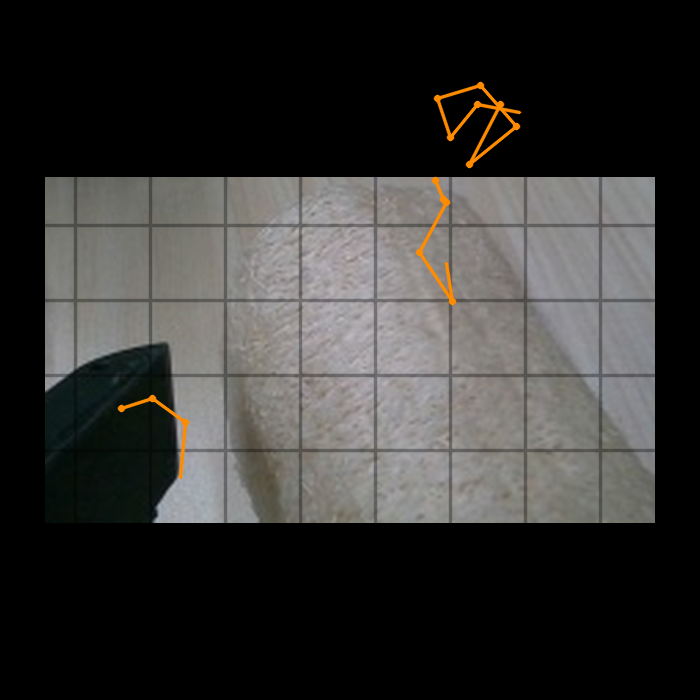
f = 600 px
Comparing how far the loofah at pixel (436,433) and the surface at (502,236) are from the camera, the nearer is the loofah at pixel (436,433).
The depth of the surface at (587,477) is 7.9 cm.
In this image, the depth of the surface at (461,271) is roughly 9.9 cm.
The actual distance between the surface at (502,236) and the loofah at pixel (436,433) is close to 10.3 cm.
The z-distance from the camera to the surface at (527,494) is 7.8 cm.
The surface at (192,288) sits 17.7 cm from the camera.
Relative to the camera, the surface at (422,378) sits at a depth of 8.7 cm.
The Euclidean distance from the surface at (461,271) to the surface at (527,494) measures 3.9 cm.
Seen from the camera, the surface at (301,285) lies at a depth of 9.8 cm.
